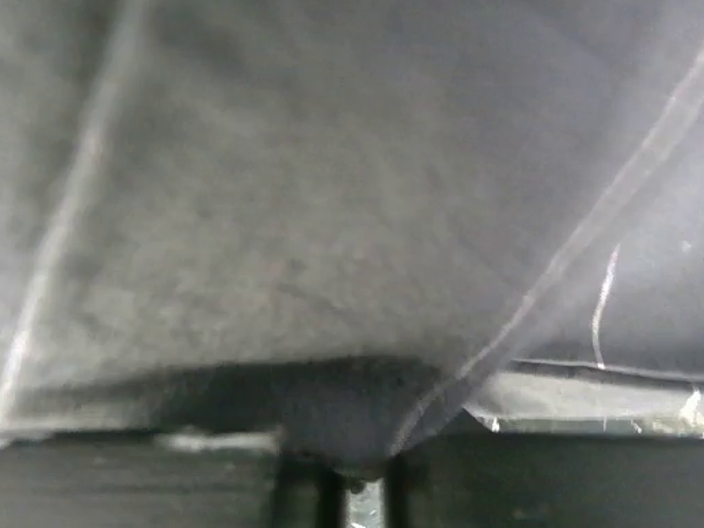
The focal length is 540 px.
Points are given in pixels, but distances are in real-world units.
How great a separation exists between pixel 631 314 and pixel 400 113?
8.6 centimetres

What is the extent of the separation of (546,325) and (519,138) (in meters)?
0.053

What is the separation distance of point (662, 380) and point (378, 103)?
4.36 inches

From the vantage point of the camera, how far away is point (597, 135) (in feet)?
0.439

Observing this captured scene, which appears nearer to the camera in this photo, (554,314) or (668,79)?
(668,79)

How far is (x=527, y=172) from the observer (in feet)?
0.456

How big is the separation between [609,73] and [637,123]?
1.4 cm

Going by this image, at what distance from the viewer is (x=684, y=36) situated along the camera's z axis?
0.124 m

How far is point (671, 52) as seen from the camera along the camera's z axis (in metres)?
0.126

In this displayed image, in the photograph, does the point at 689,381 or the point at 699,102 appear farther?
the point at 689,381

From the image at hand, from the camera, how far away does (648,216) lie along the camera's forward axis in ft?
0.461

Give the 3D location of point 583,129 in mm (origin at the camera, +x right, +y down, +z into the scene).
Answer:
(59, -34, 134)

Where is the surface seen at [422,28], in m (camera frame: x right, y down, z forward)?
(0.017, -0.058, 0.132)

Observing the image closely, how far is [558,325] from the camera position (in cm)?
15.1

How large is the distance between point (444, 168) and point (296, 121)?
1.58 inches

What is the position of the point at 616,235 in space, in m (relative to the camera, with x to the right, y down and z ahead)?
(0.072, -0.008, 0.142)

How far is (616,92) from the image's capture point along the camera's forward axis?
130 mm

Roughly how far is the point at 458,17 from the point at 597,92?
1.54 inches

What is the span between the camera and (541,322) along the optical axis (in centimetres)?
15.0

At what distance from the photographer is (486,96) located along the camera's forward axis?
0.444ft
